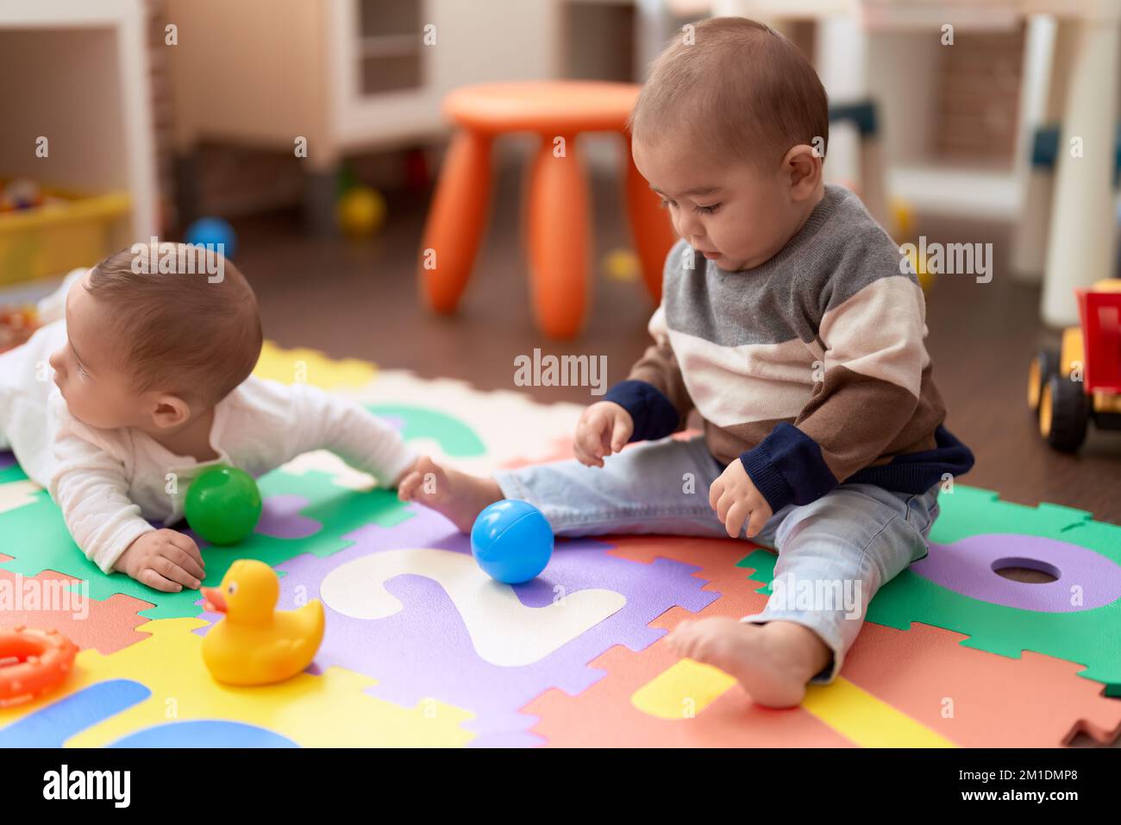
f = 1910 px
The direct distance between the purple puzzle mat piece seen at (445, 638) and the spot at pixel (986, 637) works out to 1.2 feet.
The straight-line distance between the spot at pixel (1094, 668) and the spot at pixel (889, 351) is 0.8 feet.
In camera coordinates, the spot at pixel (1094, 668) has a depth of 3.9 feet.
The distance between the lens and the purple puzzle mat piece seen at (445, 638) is 4.1 feet.
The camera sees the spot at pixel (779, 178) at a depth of 4.1 feet.
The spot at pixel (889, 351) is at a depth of 4.0 feet.
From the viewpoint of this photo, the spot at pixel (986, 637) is 4.1 feet away.
